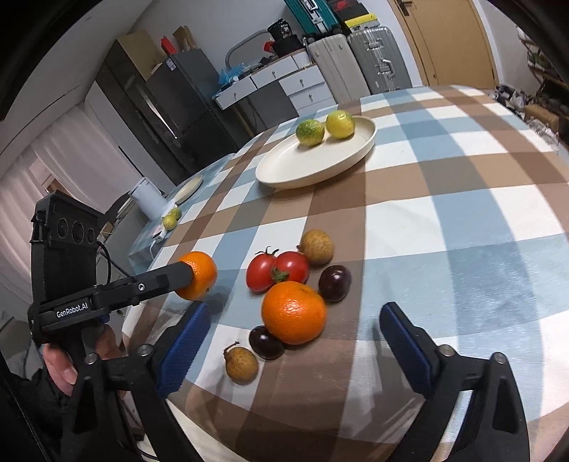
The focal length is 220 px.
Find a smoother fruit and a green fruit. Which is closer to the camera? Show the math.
Smoother fruit: pixel (293, 311), depth ≈ 12.0 cm
Green fruit: pixel (311, 130), depth ≈ 31.1 cm
Depths: 12.0 < 31.1
Closer: smoother fruit
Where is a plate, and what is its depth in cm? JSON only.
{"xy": [291, 166], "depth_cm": 32.6}
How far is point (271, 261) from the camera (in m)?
0.18
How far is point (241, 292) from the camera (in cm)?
19.9
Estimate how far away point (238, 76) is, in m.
1.46
